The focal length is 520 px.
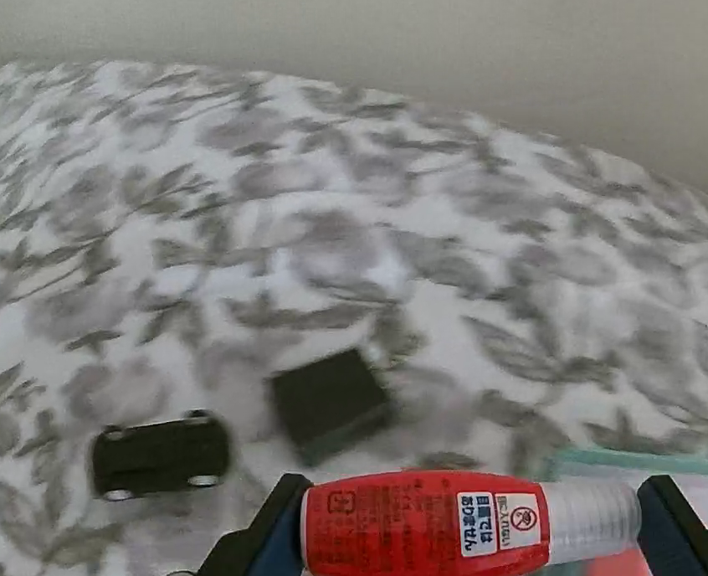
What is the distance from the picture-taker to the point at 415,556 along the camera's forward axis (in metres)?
0.091

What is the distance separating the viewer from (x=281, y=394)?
232mm

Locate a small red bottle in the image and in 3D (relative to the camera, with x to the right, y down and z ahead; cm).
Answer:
(425,537), at (1.3, 4.9, 9.3)

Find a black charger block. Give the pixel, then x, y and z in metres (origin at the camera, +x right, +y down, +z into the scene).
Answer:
(330, 405), at (-0.011, 0.053, 0.231)

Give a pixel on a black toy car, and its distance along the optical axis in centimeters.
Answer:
(161, 457), 21.6 centimeters

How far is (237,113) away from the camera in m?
0.416

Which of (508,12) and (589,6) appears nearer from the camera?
(589,6)

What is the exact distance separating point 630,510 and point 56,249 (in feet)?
1.204

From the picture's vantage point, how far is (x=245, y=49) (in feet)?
1.563

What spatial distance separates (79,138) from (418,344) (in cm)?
35.5

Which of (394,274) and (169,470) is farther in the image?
(394,274)

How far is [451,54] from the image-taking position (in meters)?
0.428

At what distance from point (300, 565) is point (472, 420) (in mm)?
172

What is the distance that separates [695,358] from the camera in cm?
27.5

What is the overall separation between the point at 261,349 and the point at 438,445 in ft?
0.355

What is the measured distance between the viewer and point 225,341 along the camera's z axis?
0.280 meters

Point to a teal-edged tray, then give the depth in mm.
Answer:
(693, 465), 208 mm

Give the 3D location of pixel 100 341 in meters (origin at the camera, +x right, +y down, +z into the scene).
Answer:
(-0.152, 0.026, 0.278)

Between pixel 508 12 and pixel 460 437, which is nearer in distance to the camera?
pixel 460 437

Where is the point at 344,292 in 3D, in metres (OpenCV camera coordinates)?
(-0.006, 0.003, 0.303)

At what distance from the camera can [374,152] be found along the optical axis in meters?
0.385
